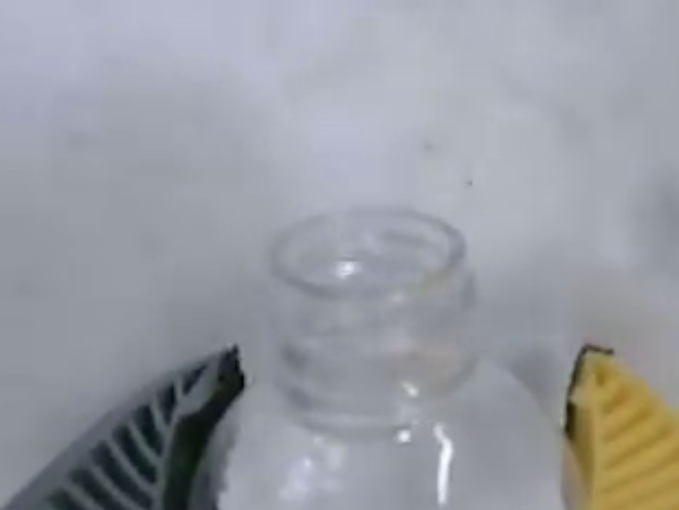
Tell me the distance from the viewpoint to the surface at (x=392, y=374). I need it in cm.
~14.3 centimetres

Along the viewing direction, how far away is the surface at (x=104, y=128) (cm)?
~13.5 centimetres

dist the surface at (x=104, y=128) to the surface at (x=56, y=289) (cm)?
~2.5 centimetres

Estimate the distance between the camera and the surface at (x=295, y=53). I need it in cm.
~13.1 centimetres

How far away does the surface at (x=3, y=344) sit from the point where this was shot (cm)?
~14.5 centimetres

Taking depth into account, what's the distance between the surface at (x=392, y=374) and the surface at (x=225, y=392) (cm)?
~2.7 centimetres

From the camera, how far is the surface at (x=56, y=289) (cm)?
~14.3 centimetres

